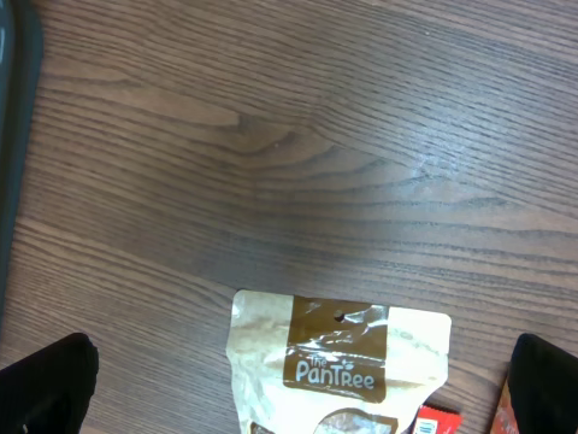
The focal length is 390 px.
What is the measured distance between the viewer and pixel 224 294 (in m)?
0.293

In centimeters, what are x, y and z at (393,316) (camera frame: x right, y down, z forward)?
(7.4, 7.1, 27.7)

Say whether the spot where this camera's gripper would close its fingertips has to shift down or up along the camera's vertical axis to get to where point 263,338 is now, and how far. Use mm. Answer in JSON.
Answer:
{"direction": "down", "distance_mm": 52}

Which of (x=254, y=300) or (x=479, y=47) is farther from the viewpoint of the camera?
(x=254, y=300)

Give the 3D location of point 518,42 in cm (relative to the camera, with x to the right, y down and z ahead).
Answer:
(14.4, -10.9, 24.0)

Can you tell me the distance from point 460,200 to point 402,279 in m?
0.067

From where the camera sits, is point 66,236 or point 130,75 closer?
point 130,75

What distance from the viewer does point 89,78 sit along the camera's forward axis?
277 millimetres

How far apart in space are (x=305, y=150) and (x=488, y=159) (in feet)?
0.398

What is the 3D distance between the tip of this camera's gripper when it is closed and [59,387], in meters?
0.051

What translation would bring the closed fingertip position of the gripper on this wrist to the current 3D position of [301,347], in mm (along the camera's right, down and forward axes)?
(8, 58, 178)

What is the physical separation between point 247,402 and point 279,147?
18.6cm

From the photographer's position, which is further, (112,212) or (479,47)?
(112,212)

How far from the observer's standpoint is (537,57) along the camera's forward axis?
0.788ft

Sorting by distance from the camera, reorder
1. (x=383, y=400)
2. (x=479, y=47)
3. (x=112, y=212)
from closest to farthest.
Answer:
(x=479, y=47) → (x=383, y=400) → (x=112, y=212)

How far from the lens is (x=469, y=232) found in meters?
0.264

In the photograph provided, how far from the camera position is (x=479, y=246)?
0.869 feet

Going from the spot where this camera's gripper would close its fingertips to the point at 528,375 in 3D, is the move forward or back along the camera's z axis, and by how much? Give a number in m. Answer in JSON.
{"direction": "back", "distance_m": 0.017}

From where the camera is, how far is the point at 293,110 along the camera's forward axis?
0.264m

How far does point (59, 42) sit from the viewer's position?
0.275 metres

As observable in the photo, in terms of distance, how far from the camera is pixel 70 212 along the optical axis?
0.975 ft

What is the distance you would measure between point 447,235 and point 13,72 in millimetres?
306

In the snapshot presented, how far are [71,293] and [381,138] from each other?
0.264m

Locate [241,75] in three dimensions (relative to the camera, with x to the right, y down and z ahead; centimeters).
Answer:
(-3.2, -9.5, 26.4)

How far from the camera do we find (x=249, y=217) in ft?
0.920

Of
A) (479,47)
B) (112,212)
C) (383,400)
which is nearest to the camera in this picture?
(479,47)

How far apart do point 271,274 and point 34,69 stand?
0.722 ft
